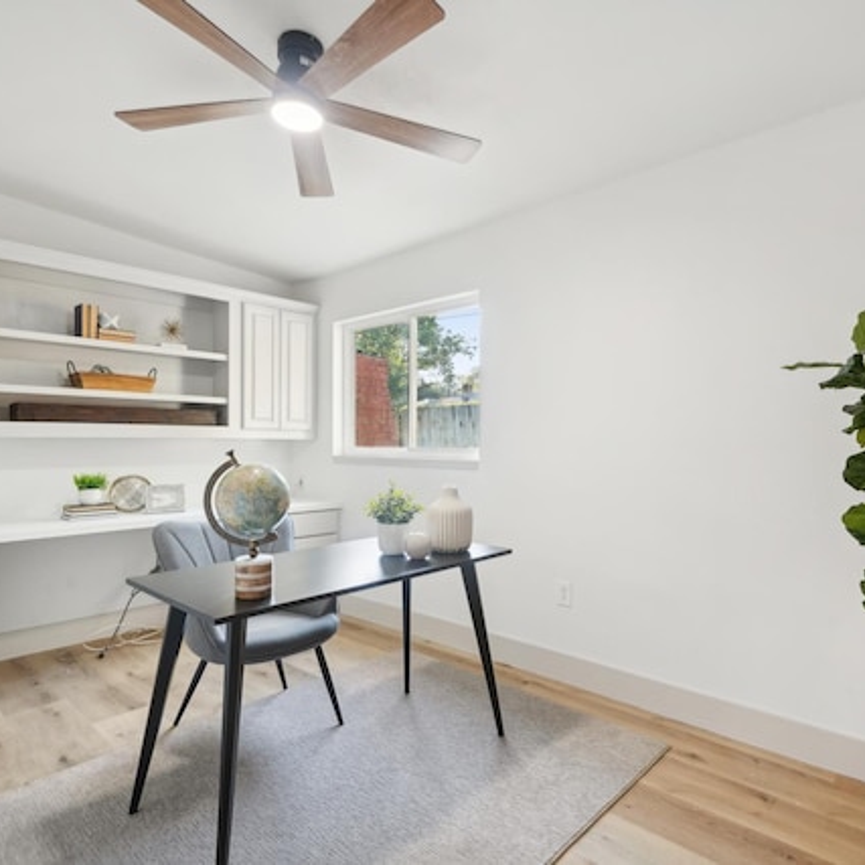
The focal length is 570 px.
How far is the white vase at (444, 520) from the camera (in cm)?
232.2
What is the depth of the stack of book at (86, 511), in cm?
318.8
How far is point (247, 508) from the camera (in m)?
1.726
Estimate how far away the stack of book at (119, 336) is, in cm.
338.5
